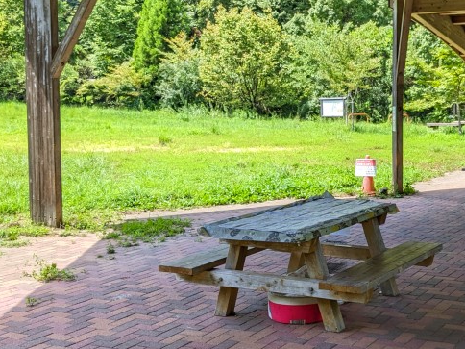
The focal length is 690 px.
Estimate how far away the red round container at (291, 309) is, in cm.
494.9
